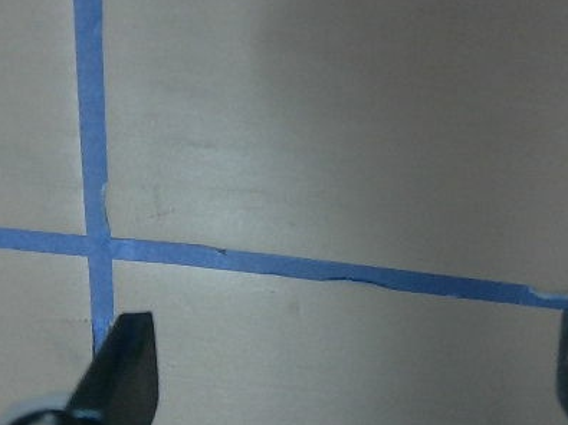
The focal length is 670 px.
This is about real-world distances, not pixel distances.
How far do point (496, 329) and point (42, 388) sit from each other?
206mm

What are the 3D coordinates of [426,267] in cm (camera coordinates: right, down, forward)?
(5.7, 2.2, 27.2)

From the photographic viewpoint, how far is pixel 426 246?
267 millimetres

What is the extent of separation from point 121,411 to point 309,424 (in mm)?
206

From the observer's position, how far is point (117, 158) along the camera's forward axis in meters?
0.263

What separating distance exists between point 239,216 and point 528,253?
0.115m

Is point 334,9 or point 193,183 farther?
point 193,183

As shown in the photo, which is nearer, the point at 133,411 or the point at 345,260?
the point at 133,411

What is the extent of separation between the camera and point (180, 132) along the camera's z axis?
0.255 meters

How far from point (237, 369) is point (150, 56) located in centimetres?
14.3

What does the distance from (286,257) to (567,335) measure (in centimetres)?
14.7

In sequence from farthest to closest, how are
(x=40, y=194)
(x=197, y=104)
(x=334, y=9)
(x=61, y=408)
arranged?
(x=40, y=194) > (x=197, y=104) > (x=334, y=9) > (x=61, y=408)

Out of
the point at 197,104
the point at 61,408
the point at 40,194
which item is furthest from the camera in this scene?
the point at 40,194

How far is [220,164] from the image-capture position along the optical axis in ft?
0.852

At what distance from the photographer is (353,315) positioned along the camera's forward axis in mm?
285

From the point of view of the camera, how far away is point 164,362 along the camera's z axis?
0.306m

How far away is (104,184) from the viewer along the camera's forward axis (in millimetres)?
269

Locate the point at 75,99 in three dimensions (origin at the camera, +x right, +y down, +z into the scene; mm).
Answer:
(-78, -42, 253)

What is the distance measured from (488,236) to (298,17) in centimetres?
11.2

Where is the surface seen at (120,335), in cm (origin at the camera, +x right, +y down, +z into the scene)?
(-3.2, 2.4, 13.4)

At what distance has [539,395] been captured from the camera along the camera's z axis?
0.968 ft

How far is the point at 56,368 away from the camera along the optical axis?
314 mm
